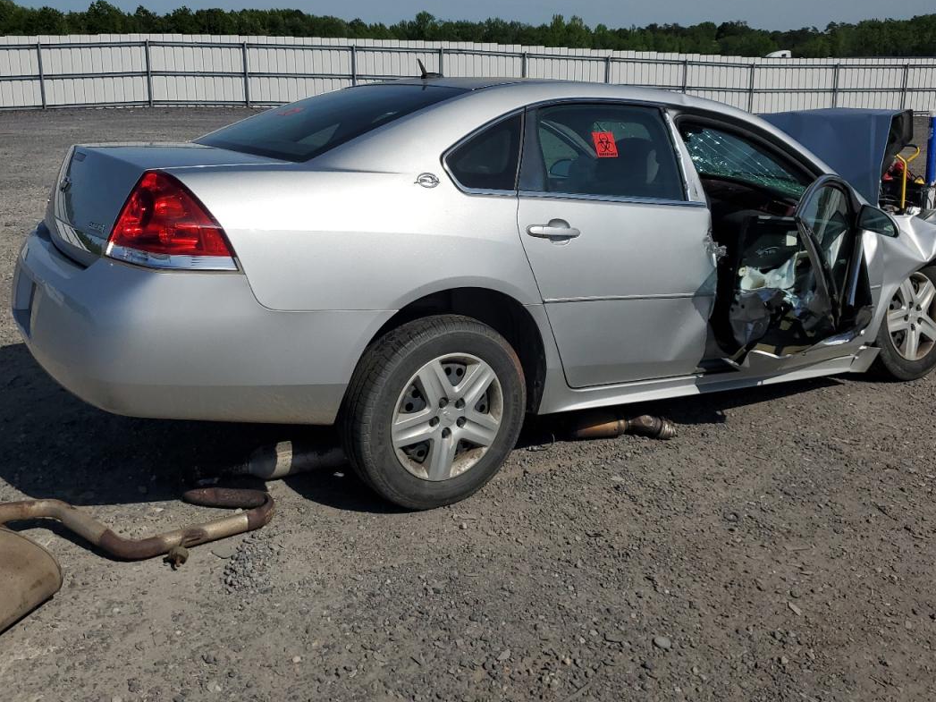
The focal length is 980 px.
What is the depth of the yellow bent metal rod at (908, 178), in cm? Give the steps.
Edges: (900, 153), (906, 208)
Actual span ≈ 31.2 cm
Span in the image = √((906 − 900)² + (208 − 153)²) = 55 px
Distance = focal length × actual span / span in the image = 980 × 31.2 / 55 = 555.9 cm
